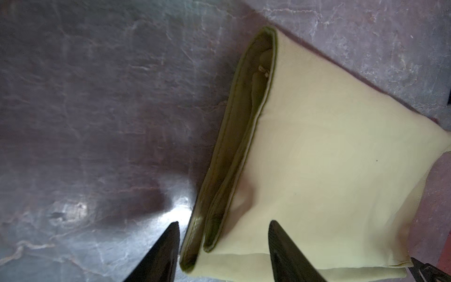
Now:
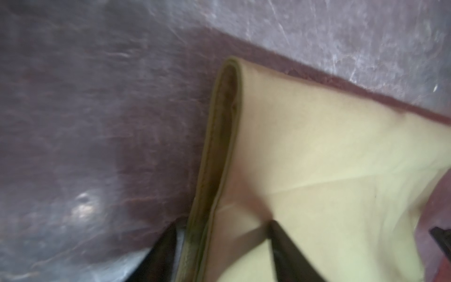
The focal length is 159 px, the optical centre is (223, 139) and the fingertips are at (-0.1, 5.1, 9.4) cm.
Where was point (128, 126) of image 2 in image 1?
[142, 125]
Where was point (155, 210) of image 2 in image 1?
[158, 200]
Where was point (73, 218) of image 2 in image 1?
[89, 199]
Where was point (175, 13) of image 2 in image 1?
[187, 38]
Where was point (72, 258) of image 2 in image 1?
[83, 235]
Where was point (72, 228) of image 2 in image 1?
[87, 208]
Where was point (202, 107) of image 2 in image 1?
[204, 113]
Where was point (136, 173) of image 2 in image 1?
[145, 165]
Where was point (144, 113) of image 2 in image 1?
[156, 116]
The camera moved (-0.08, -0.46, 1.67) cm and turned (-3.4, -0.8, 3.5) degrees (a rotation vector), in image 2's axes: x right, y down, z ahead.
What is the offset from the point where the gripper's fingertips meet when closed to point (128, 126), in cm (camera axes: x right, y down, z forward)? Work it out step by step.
In image 1: (142, 125)
Lens distortion: small
With the camera's turn undone = (142, 125) rotated by (3.4, 0.8, -3.5) degrees = (143, 120)
Parallax in x = 143 - 128 = 15 px
Pixels from centre = 143 - 223 = -80 px
Depth = (focal length * move right - pixels from centre * move ahead) / parallax = (159 * (-0.08) - (-80) * 1.67) / 15 = (-12.72 - (-133.6)) / 15 = 120.88 / 15 = 8.1 cm
Right of the camera = (x - centre x) * depth / focal length = (128 - 223) * 8.1 / 159 = -4.8 cm
Down from the camera = (y - centre y) * depth / focal length = (126 - 139) * 8.1 / 159 = -0.7 cm
From the fingertips = (right, down, depth) - fingertips = (-4.8, -0.7, 8.1) - (-0.1, 5.1, 9.4) = (-4.7, -5.8, -1.3) cm
Would closing now pinch that exact spot? no
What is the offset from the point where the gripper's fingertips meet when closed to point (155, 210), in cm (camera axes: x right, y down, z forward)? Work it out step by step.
In image 1: (158, 200)
Lens distortion: small
With the camera's turn undone = (158, 200) rotated by (3.4, 0.8, -3.5) degrees = (165, 193)
Parallax in y = 193 - 210 = -17 px
Pixels from centre = 193 - 139 = 54 px
Depth = (focal length * move down - pixels from centre * move ahead) / parallax = (159 * (-0.46) - 54 * 1.67) / (-17) = (-73.14 - 90.18) / (-17) = -163.32 / (-17) = 9.6 cm
Right of the camera ≈ -4.1 cm
Down from the camera ≈ 4.0 cm
From the fingertips = (right, down, depth) - fingertips = (-4.1, 4.0, 9.6) - (-0.1, 5.1, 9.4) = (-4.0, -1.1, 0.2) cm
Would closing now pinch that exact spot? maybe
